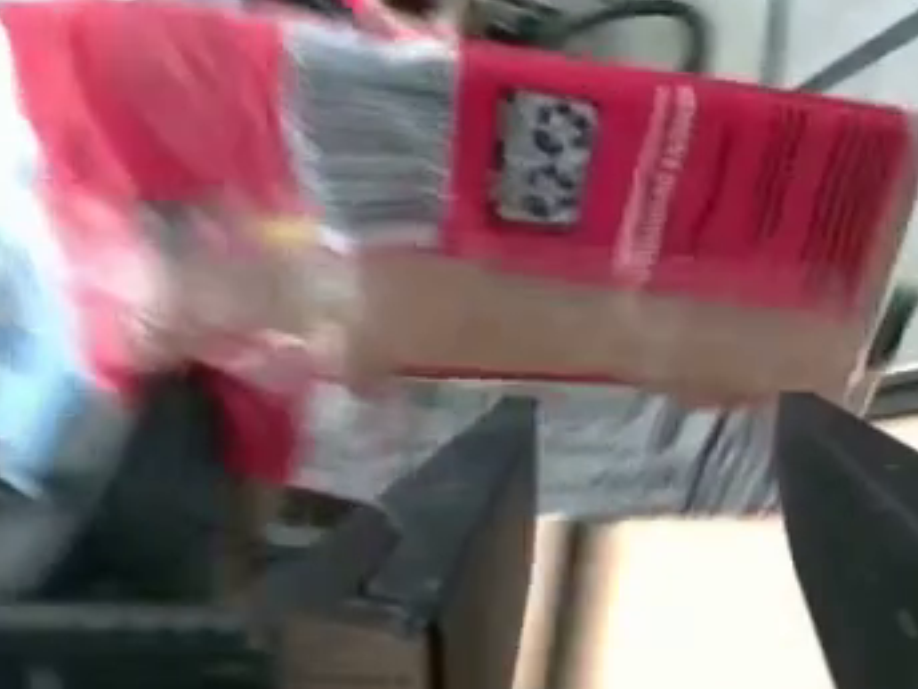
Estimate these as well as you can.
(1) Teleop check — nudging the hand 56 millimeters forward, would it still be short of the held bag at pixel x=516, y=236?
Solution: no
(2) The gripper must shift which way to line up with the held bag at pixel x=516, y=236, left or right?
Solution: left
